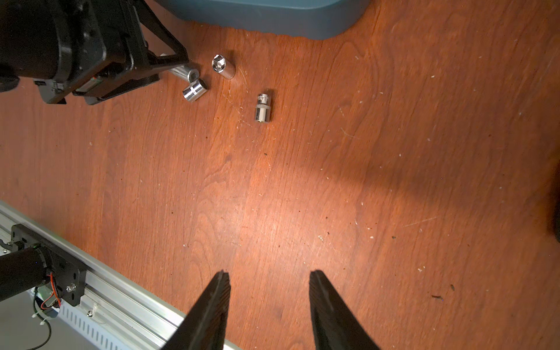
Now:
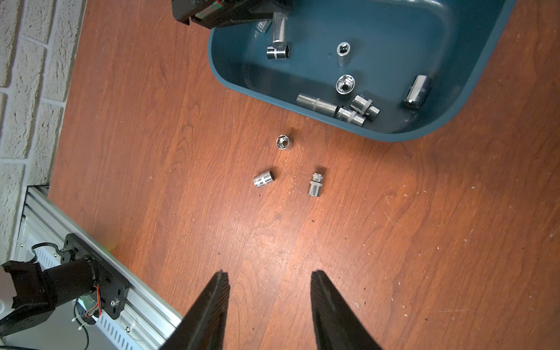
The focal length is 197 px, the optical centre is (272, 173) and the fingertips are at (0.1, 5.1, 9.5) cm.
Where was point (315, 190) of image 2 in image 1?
[262, 113]
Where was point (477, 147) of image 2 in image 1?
[434, 27]
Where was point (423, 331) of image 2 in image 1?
[391, 251]
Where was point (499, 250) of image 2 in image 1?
[465, 142]
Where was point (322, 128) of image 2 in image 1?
[264, 43]
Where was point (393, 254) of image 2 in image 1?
[353, 172]
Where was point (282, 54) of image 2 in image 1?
out of view
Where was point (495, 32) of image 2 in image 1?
out of view
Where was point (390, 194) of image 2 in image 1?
[344, 104]
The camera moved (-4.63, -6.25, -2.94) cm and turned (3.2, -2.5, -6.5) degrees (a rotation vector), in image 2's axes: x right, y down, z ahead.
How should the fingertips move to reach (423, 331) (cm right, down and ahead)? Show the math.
In image 1: (391, 251)
Lens distortion: small, but non-square pixels can throw off triangulation
Estimated depth ≈ 20.0 cm
Right of the camera ≈ 15.5 cm
Down from the camera ≈ 15.1 cm
From the fingertips = (right, down, depth) - fingertips = (15.5, 15.1, 20.0) - (0.1, 5.1, 9.5) = (15.4, 10.0, 10.5) cm
Between the fingers? no
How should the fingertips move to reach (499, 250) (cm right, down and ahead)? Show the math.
In image 1: (465, 142)
Lens distortion: small, but non-square pixels can throw off triangulation
Estimated depth ≈ 18.0 cm
Right of the camera ≈ 20.9 cm
Down from the camera ≈ 6.6 cm
From the fingertips = (right, down, depth) - fingertips = (20.9, 6.6, 18.0) - (0.1, 5.1, 9.5) = (20.8, 1.5, 8.5) cm
Between the fingers? no
